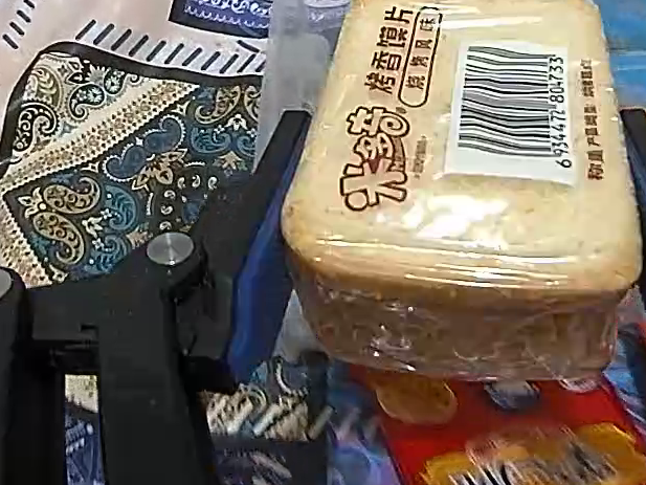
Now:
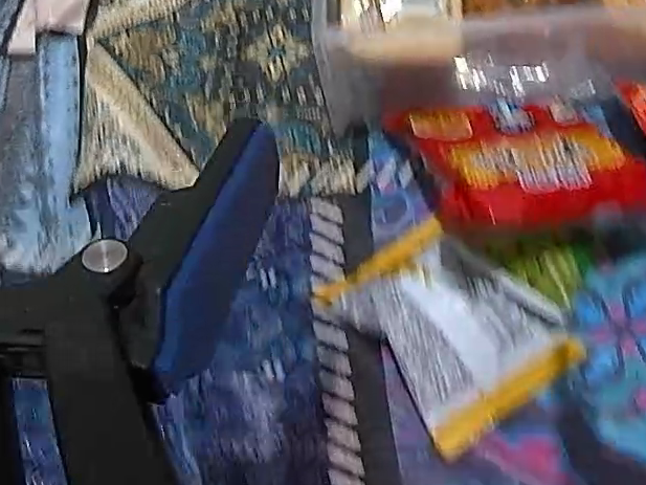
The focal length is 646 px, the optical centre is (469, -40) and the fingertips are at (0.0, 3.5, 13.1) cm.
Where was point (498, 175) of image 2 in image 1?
out of view
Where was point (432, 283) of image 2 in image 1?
out of view
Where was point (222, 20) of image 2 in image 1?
[156, 177]
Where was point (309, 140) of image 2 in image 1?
[253, 363]
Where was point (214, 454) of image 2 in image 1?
out of view
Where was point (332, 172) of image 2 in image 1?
[280, 413]
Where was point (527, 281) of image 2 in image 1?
out of view
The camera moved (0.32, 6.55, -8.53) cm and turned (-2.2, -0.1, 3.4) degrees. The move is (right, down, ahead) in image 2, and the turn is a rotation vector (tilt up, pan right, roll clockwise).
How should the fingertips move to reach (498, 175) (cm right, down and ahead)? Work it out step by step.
Same point in image 1: out of view, so can't triangulate
Depth: about 21.3 cm
Right of the camera: about 1.0 cm
Down from the camera: about 7.4 cm
From the fingertips = (right, down, depth) - fingertips = (1.0, 7.4, 21.3) - (0.0, 3.5, 13.1) = (1.0, 3.9, 8.2) cm
Is that point where the fingertips would close? no
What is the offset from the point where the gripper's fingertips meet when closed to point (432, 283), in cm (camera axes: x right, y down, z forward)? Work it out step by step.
Same point in image 1: out of view, so can't triangulate
Depth: about 20.7 cm
Right of the camera: about -1.3 cm
Down from the camera: about 11.4 cm
From the fingertips = (right, down, depth) - fingertips = (-1.3, 11.4, 20.7) - (0.0, 3.5, 13.1) = (-1.3, 7.9, 7.6) cm
Is that point where the fingertips would close? no
